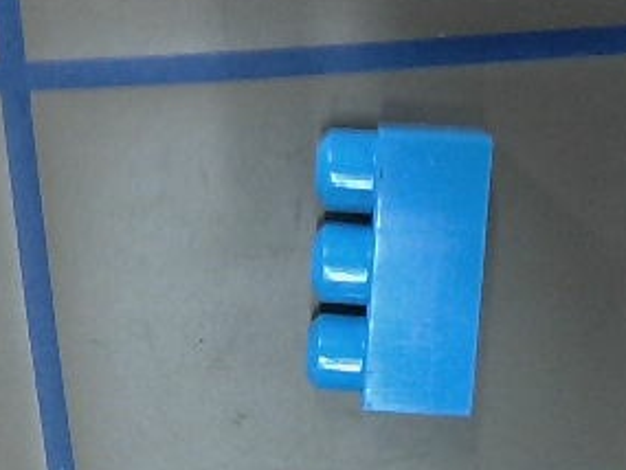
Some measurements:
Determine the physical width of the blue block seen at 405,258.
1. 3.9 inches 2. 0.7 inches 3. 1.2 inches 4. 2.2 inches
4
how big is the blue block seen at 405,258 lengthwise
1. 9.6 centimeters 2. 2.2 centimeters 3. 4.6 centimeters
1
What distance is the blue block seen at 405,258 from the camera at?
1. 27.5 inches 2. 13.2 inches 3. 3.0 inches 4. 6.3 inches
2
